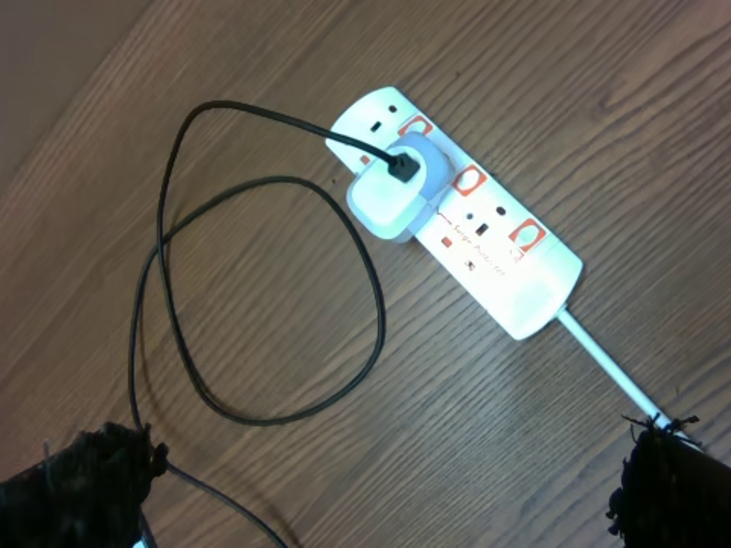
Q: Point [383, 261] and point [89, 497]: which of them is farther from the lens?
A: point [383, 261]
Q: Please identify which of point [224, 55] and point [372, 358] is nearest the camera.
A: point [372, 358]
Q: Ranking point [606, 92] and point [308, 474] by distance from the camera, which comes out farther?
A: point [308, 474]
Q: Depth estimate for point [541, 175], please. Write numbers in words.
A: three hundred thirty-two millimetres
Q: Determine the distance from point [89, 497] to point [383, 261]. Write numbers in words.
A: three hundred two millimetres
